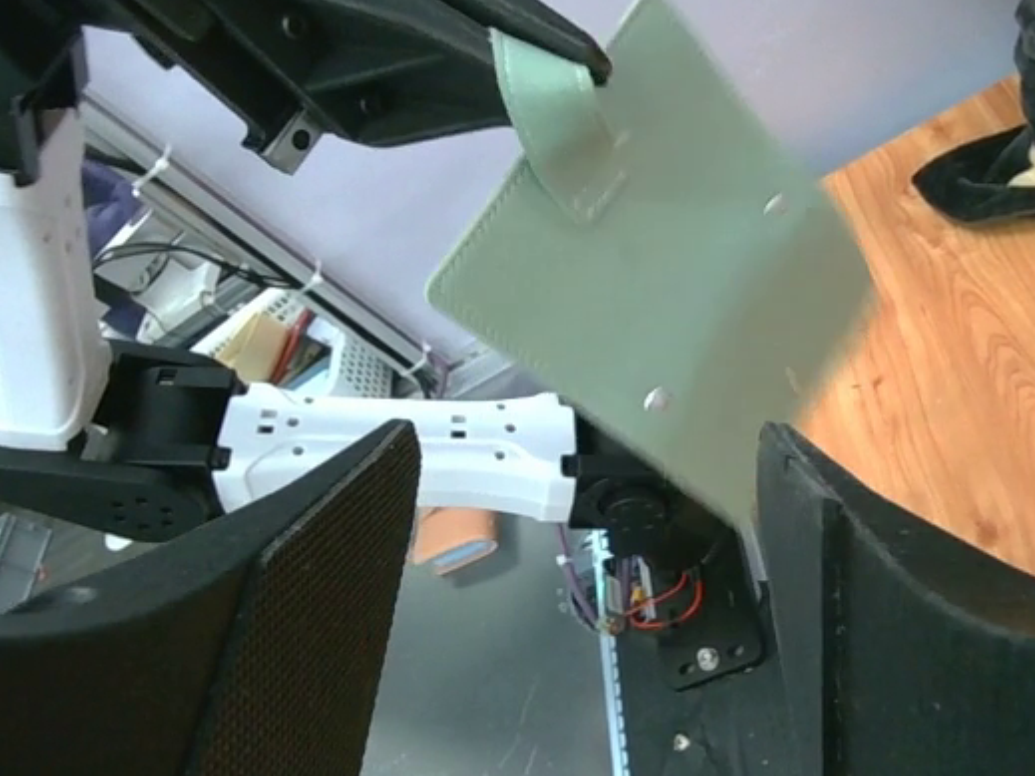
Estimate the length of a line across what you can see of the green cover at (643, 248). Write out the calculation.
Real size: about 9.0 cm
Edge pixels: (546, 382), (747, 107)
Apparent size = sqrt((747 - 546)^2 + (382 - 107)^2) = 341 px
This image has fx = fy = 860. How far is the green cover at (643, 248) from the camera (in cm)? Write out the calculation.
Depth = focal length * real size / apparent size = 860 * 9.0 / 341 = 22.7 cm
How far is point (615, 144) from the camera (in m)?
0.205
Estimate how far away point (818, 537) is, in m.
0.101
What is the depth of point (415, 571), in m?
0.743
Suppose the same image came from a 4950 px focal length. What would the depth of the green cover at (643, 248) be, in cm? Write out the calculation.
Depth = focal length * real size / apparent size = 4950 * 9.0 / 341 = 130.6 cm
